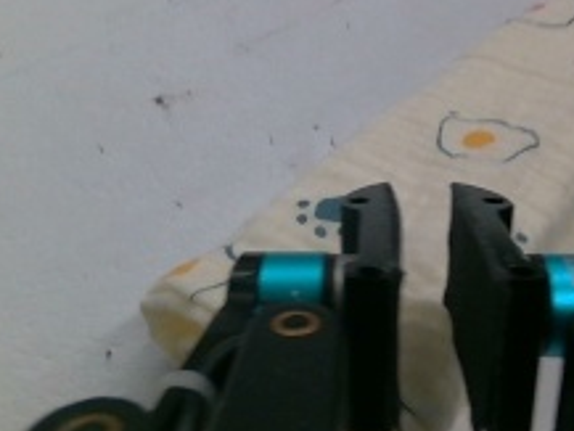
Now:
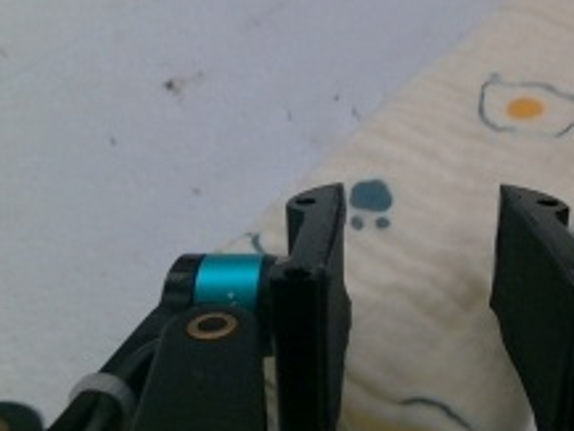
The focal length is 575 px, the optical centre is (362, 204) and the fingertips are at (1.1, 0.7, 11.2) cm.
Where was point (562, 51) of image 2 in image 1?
[514, 91]
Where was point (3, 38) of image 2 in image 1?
out of view
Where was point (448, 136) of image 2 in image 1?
[407, 161]
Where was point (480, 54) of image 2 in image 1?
[441, 94]
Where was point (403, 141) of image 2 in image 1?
[365, 165]
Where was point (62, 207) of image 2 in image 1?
[48, 209]
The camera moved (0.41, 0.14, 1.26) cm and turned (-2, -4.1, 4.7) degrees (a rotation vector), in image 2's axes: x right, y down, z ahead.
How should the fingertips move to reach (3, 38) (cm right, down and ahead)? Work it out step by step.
Same point in image 1: out of view, so can't triangulate
Depth ≈ 18.8 cm
Right of the camera ≈ -11.9 cm
Down from the camera ≈ -5.5 cm
From the fingertips = (right, down, depth) − fingertips = (-11.9, -5.5, 18.8) − (1.1, 0.7, 11.2) = (-13.0, -6.2, 7.6) cm
Between the fingers? no
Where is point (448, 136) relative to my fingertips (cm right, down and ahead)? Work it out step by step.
Same point in image 1: (407, 161)
Lens distortion: small
Corrected for the turn = (407, 161) rotated by (2, 4.1, -4.7) degrees = (444, 135)
Disparity in x = 444 − 448 = -4 px, too small to triangulate
Depth ≈ 15.2 cm
Right of the camera = (x − centre x) × depth / focal length = (448 − 362) × 15.2 / 575 = 2.3 cm
Down from the camera = (y − centre y) × depth / focal length = (136 − 204) × 15.2 / 575 = -1.8 cm
From the fingertips = (right, down, depth) − fingertips = (2.3, -1.8, 15.2) − (1.1, 0.7, 11.2) = (1.2, -2.5, 4.0) cm
Between the fingers? no
